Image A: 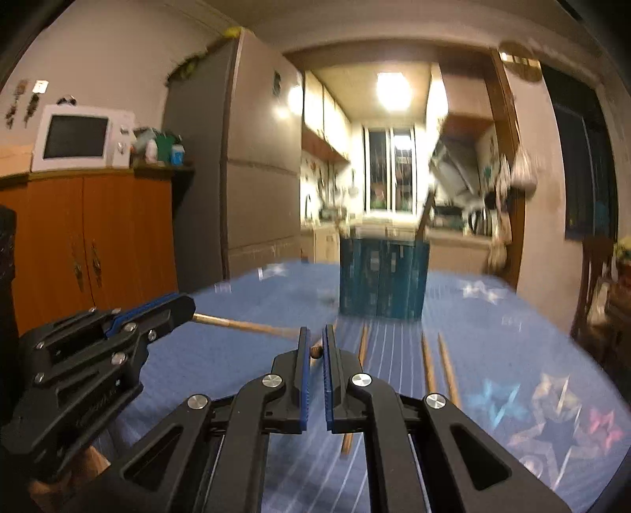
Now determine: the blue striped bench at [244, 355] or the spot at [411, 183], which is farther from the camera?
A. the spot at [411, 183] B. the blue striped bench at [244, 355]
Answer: A
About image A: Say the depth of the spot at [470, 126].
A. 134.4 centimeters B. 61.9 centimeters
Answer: A
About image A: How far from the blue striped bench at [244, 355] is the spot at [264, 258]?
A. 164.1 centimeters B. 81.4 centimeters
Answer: B
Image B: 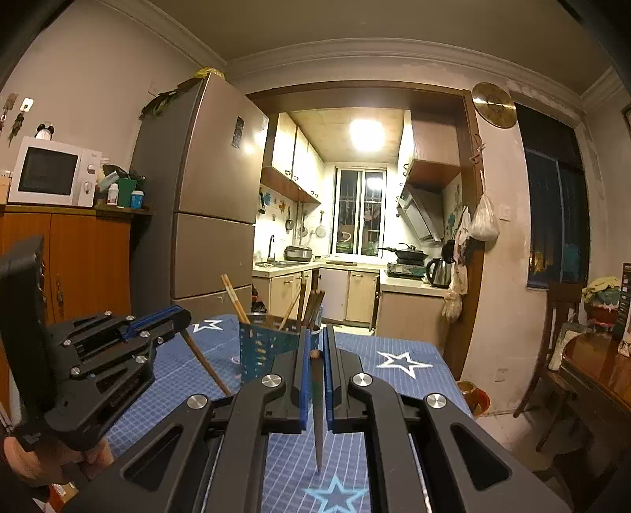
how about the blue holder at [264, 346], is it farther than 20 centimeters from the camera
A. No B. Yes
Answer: B
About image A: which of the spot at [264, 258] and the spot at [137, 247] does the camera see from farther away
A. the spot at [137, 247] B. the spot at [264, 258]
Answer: B
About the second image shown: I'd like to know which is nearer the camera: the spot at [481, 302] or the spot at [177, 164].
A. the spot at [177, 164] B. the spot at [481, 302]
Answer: A
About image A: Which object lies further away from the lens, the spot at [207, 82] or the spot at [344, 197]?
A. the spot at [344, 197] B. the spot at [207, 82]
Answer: A
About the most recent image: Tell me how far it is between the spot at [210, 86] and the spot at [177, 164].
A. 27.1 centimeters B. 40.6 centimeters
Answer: B
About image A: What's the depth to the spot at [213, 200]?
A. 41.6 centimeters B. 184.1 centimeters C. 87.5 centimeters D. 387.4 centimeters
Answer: C
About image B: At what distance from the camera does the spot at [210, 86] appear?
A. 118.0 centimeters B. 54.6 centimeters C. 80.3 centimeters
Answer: C
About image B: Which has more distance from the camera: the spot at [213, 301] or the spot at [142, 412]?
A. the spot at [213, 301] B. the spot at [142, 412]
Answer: A
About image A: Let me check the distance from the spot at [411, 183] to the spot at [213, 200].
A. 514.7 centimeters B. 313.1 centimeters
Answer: B
